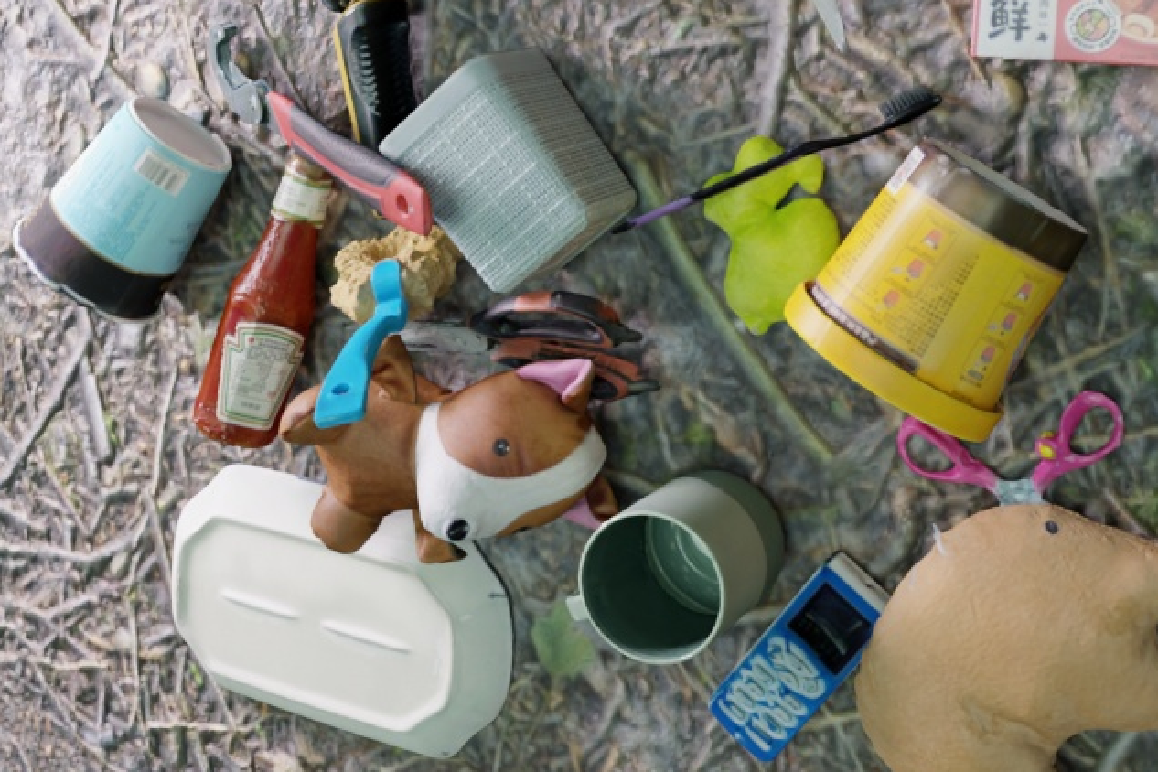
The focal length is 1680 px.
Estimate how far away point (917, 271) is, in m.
0.778
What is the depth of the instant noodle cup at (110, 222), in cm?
109.3
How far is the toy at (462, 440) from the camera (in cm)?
97.9
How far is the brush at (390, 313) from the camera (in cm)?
92.9
